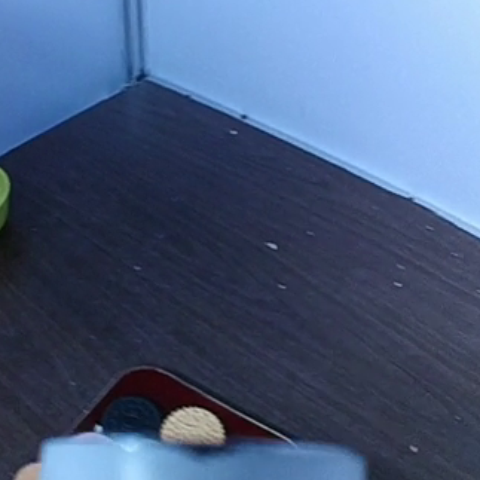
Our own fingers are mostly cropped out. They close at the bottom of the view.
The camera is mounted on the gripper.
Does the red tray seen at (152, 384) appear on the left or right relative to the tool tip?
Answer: Left
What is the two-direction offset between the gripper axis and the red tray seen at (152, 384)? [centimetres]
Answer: 3.4 centimetres to the left / 20.3 centimetres down
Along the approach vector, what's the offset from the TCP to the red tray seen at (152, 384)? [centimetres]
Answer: About 23.6 centimetres
